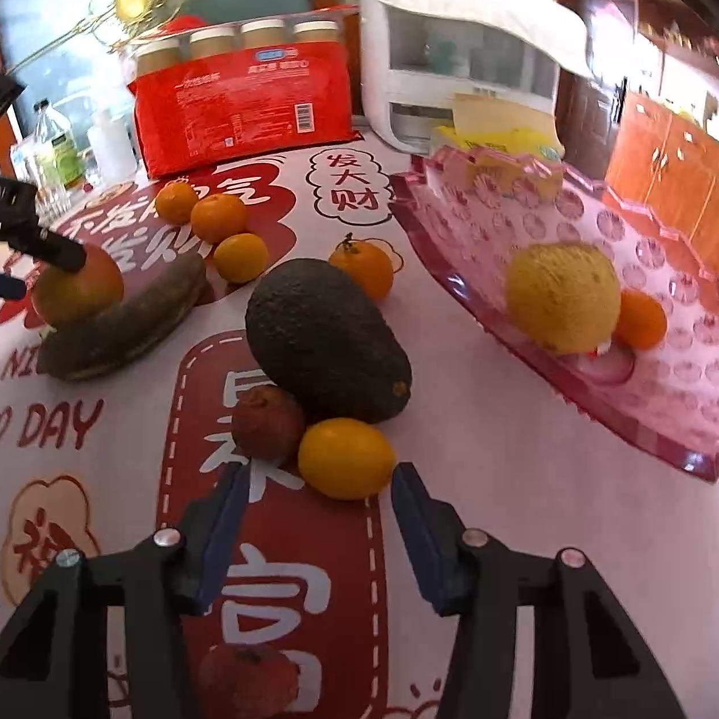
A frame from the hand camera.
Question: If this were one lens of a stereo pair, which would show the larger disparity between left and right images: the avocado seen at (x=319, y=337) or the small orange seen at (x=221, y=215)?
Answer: the avocado

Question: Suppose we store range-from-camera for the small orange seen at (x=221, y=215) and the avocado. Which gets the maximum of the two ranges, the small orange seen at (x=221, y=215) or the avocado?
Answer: the small orange

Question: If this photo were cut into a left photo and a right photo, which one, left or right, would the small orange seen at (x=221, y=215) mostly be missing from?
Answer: right

